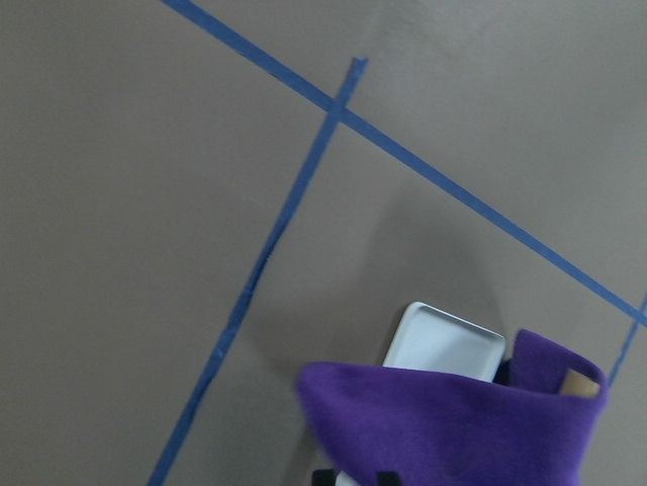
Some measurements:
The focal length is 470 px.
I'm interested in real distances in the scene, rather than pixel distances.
<question>I want to know how far the point at column 391, row 192 is from the point at column 619, row 447.</question>
<answer>About 0.420 m.</answer>
<question>Which is closer to where the photo was taken from, the point at column 73, row 133 or the point at column 162, row 408?</question>
<answer>The point at column 73, row 133.</answer>
<question>What's the depth of the point at column 586, row 75 in this frame?</question>
<answer>About 0.406 m.</answer>
<question>Camera-to-point at column 130, row 217 range?</question>
<answer>About 0.277 m.</answer>
<question>i need the depth for the point at column 195, row 342</question>
<answer>About 0.307 m.</answer>
<question>Looking at this photo, what's the depth of the point at column 391, row 192?</question>
<answer>About 0.347 m.</answer>
